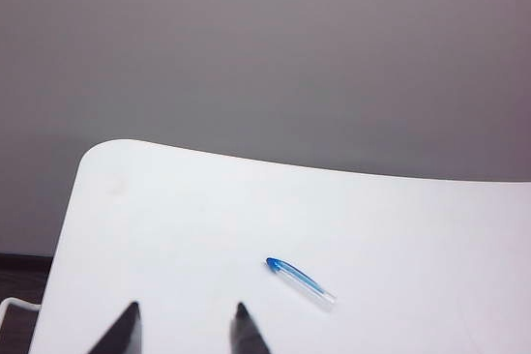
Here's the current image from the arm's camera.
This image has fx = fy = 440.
Along the approach axis only, how far from the fingertips to the cap near x=299, y=280? Give it in centimeters. Answer: 20.3
The cap near x=299, y=280 sideways from the fingers: how far? Give it in centimeters. Count right as positive. Answer: 6.6
